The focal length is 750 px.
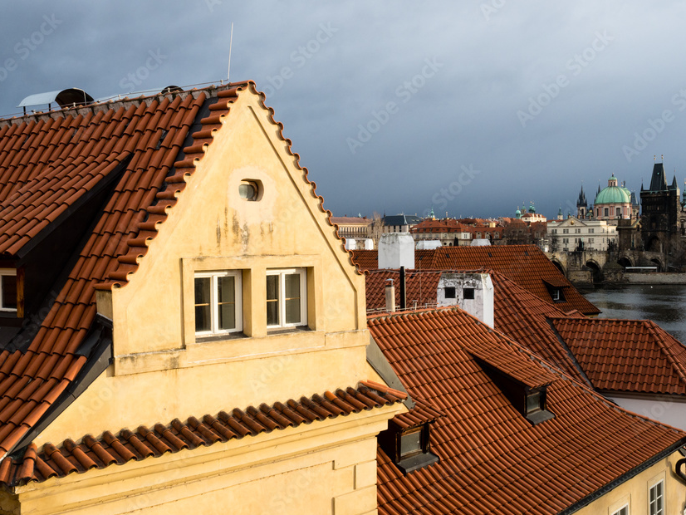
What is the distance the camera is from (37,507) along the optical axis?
17.5ft

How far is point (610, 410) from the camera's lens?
48.1ft

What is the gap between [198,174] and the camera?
21.9ft

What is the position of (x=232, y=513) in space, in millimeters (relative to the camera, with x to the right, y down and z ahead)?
(-989, 2304, 6681)

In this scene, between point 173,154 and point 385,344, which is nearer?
point 173,154

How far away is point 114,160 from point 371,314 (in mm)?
6854

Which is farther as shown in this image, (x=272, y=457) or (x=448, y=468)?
(x=448, y=468)

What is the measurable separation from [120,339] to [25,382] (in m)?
0.81

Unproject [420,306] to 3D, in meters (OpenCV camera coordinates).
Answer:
(1.99, 1.25, 19.18)

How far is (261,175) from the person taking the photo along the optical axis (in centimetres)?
721

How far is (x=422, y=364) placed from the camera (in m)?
12.5

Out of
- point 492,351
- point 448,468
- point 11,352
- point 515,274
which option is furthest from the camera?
point 515,274

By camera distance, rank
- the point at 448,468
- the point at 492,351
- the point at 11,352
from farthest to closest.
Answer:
the point at 492,351
the point at 448,468
the point at 11,352

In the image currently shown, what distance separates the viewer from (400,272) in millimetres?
17601

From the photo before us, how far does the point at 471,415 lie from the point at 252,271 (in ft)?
20.7

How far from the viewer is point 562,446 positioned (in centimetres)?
1267

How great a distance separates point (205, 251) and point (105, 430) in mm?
1784

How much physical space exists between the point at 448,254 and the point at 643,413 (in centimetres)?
1883

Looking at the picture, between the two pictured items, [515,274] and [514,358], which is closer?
[514,358]

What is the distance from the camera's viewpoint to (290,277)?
304 inches

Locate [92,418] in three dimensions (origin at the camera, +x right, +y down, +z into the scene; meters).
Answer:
(-1.97, 1.27, 5.86)

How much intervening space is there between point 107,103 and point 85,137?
1.81ft

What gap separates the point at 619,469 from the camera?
12.5 m
